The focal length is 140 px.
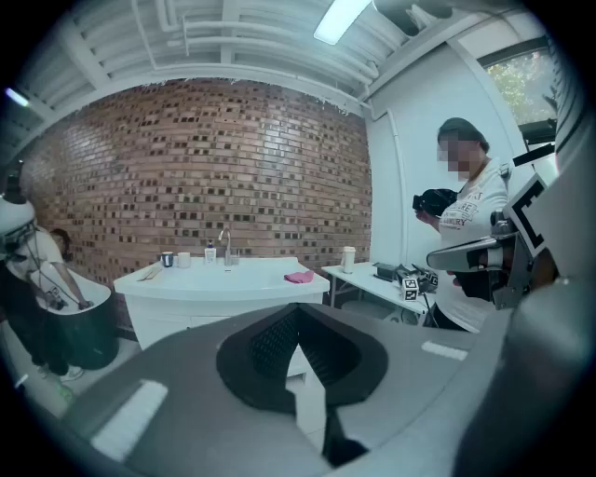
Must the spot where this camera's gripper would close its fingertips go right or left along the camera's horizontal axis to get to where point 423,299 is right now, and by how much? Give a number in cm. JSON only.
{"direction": "right", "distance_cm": 58.0}

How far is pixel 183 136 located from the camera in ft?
2.50

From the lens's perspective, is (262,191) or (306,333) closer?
(306,333)

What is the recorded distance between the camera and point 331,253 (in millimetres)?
1262

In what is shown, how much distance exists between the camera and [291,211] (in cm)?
110.8

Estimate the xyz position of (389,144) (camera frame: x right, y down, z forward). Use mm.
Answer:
(945, -950, 1142)

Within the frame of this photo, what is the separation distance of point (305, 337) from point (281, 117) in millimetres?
1476

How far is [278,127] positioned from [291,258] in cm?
112.3

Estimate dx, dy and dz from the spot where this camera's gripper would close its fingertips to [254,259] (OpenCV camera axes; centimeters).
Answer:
(-32.6, 11.2, 89.4)

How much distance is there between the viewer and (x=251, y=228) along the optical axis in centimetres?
100.6

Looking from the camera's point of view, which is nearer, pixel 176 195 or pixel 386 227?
pixel 176 195

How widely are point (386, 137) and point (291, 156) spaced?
1.06m

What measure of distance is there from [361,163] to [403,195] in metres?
0.58

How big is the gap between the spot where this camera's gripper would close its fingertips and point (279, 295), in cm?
51.8

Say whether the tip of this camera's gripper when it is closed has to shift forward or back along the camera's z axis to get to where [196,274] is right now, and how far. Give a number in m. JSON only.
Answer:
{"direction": "forward", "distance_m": 0.568}

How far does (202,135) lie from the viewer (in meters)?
0.82

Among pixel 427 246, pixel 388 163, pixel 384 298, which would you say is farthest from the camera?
pixel 388 163

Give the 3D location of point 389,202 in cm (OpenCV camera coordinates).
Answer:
(90.2, -33.8, 121.8)

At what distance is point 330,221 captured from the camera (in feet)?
4.07

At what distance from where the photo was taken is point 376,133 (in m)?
1.27

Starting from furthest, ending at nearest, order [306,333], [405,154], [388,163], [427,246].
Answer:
[388,163]
[405,154]
[427,246]
[306,333]

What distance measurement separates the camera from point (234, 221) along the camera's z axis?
95.9 cm

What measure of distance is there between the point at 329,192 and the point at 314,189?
0.15 meters

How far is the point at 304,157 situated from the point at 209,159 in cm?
76.4

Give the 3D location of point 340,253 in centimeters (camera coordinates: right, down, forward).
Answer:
(40.3, 16.0, 129.6)

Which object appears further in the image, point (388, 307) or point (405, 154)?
point (405, 154)

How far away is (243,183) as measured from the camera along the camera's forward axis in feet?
3.17
